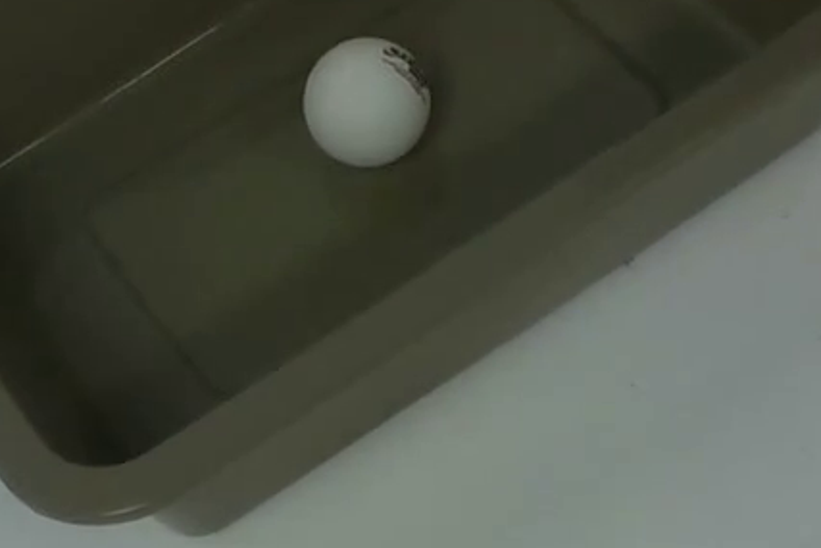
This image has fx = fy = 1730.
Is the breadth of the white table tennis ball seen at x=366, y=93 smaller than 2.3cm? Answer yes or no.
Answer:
No
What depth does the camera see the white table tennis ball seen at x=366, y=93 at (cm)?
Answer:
53.1cm
